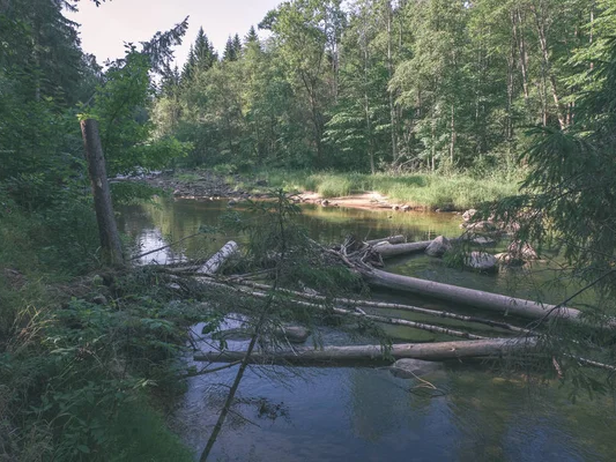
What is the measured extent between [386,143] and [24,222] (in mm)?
33388

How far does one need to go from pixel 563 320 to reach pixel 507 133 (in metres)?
28.3

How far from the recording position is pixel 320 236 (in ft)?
51.4

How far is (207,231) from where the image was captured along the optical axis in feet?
19.1

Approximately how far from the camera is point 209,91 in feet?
162

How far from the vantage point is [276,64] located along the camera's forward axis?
4260 cm

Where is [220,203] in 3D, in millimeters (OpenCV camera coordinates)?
(-5386, -1670, 26194)

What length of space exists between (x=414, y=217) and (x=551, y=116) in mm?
12295

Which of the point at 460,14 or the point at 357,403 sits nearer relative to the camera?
the point at 357,403

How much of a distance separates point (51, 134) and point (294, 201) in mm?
6625

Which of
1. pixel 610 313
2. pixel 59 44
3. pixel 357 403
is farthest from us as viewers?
pixel 59 44

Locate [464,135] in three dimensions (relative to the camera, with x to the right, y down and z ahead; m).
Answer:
(10.76, -6.57, 29.20)

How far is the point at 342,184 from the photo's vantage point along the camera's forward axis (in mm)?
28832

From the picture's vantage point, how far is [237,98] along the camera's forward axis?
49103 mm

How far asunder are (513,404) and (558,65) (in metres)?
25.2

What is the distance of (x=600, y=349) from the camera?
332 cm

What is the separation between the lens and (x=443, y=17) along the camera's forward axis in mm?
26552

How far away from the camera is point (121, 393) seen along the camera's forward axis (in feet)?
10.0

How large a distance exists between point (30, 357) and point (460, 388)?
15.5 feet

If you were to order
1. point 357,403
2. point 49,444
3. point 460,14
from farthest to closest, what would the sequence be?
1. point 460,14
2. point 357,403
3. point 49,444

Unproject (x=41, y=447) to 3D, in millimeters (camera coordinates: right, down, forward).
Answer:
(-1702, 1382, 2736)

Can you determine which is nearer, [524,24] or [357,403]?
[357,403]

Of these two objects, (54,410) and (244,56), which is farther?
(244,56)
